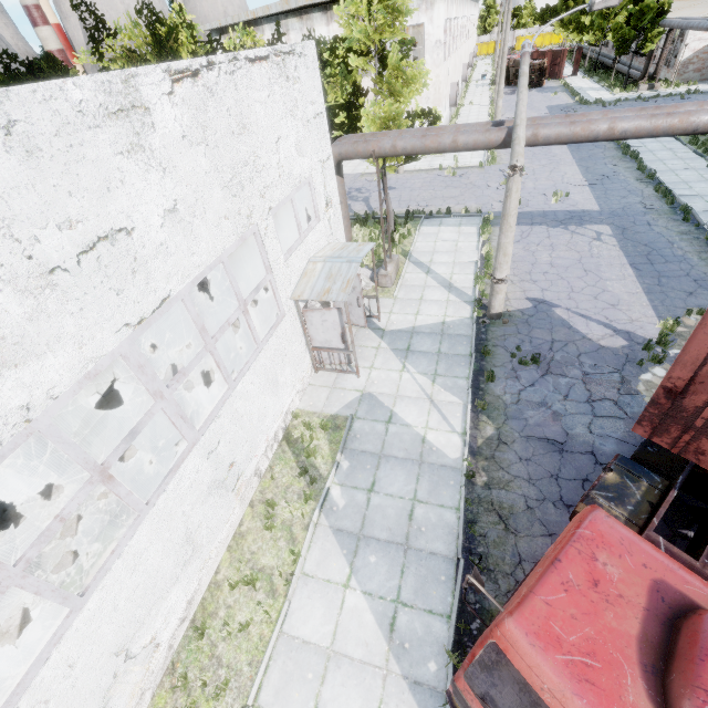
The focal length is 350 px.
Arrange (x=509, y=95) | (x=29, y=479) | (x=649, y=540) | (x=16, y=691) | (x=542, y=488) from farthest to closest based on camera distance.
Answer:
(x=509, y=95)
(x=29, y=479)
(x=542, y=488)
(x=649, y=540)
(x=16, y=691)

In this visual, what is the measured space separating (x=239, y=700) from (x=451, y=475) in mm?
5677

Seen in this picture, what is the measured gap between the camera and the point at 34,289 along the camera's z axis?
3.90 meters

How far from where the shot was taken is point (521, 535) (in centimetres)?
718

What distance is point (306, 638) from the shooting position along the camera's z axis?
6.37 meters

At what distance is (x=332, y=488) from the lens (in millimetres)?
8477

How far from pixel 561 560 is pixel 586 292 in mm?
11974

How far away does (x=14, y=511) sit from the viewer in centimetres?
905

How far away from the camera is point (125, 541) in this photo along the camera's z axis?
5.34 metres

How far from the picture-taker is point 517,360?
1071 cm

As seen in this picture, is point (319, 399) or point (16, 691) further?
point (319, 399)

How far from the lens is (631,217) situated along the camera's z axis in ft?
54.1

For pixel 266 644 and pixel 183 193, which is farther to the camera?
pixel 266 644

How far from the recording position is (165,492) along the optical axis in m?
5.96

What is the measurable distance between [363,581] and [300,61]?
39.6 ft

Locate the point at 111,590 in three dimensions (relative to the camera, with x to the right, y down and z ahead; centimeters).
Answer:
(-353, 343, 514)

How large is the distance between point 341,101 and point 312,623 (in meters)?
17.7

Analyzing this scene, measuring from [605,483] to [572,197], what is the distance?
1817cm

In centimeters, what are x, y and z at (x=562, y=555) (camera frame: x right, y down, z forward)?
(210, 204, 357)

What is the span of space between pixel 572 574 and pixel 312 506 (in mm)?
5856

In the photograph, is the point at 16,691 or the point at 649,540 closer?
the point at 16,691

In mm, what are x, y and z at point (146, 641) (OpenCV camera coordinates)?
(-3436, 4755, 5863)

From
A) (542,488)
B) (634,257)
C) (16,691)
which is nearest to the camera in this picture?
(16,691)
